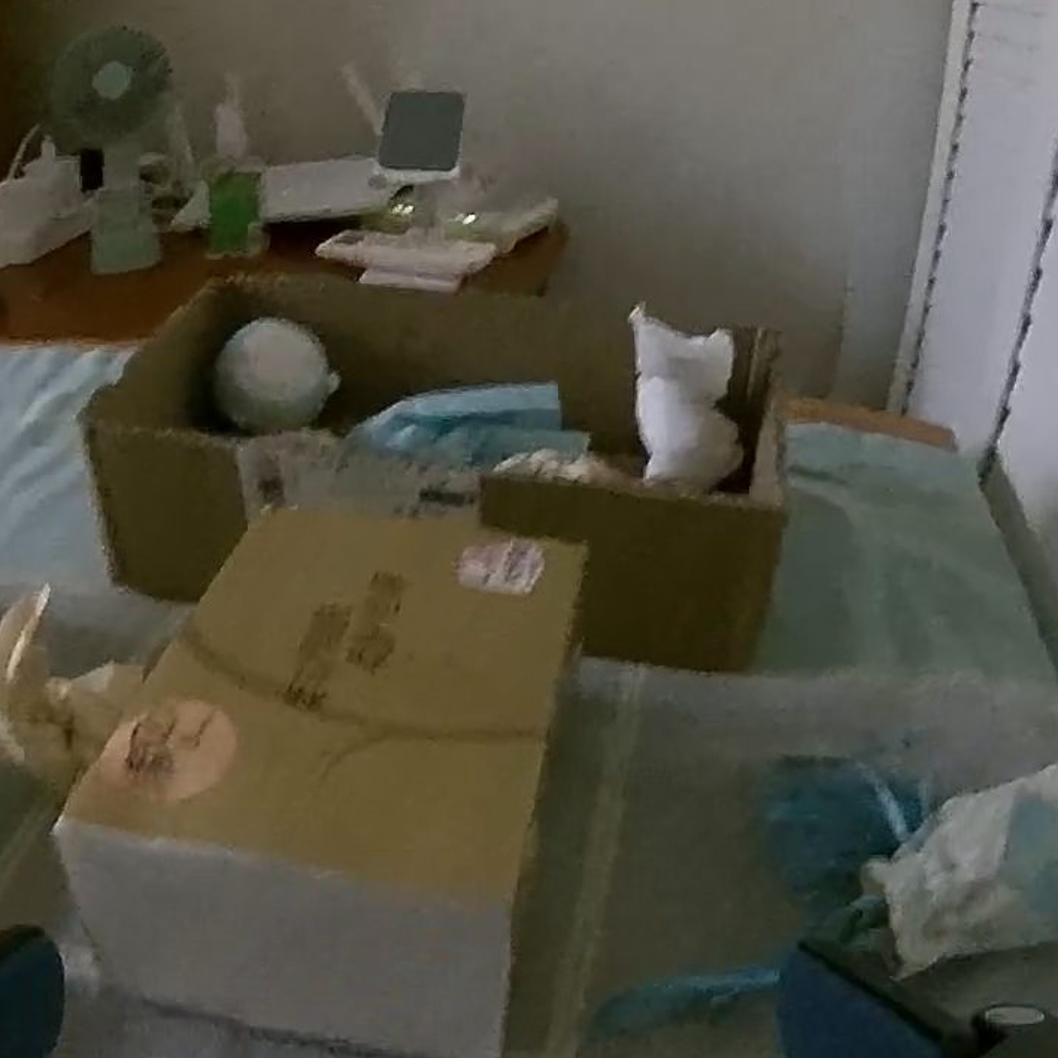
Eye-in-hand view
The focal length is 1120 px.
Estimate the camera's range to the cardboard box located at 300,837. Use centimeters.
Estimated at 21.2 cm.
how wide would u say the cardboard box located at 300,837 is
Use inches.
Maybe 3.6 in.
